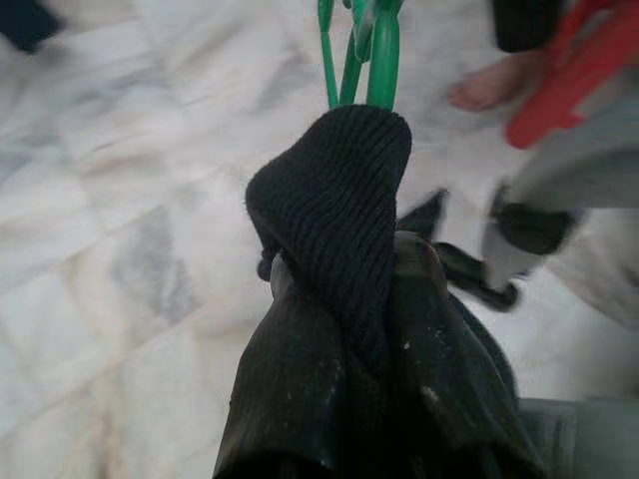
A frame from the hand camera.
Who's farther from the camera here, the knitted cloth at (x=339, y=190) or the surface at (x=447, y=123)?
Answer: The surface at (x=447, y=123).
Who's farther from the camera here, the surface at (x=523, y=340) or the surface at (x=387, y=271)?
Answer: The surface at (x=523, y=340).
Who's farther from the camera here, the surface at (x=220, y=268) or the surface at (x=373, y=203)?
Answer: The surface at (x=220, y=268).
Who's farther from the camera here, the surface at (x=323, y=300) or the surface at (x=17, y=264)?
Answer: The surface at (x=17, y=264).
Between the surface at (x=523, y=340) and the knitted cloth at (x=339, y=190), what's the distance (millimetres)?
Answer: About 848 millimeters.
